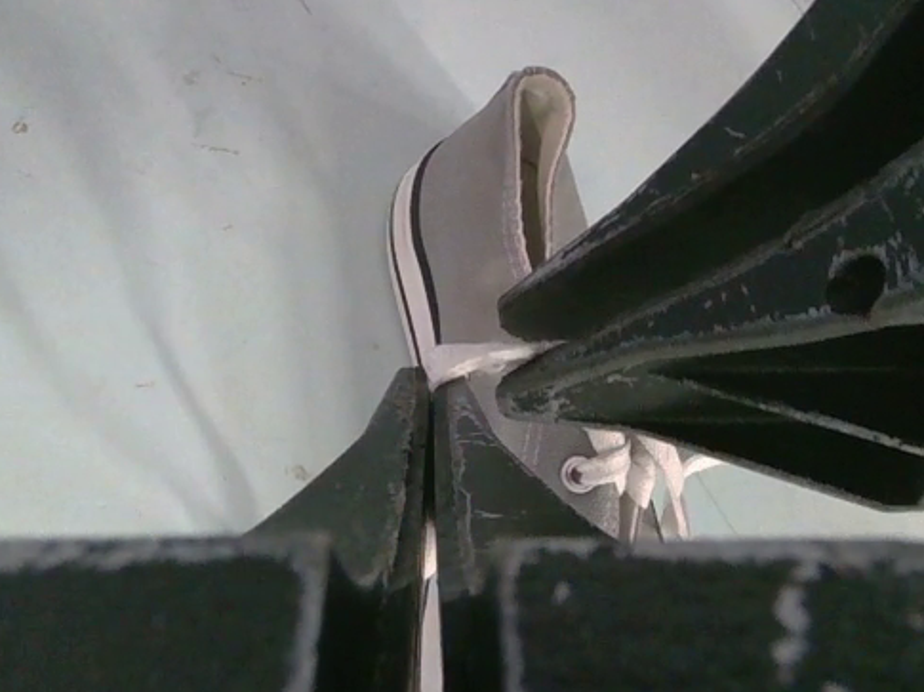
### What's the left-right separation from the fingertips to the shoe near column 488, row 212?
1.5 cm right

### How far forward must the end effector still travel before its fingertips draw level with the shoe near column 488, row 212?
about 8.0 cm

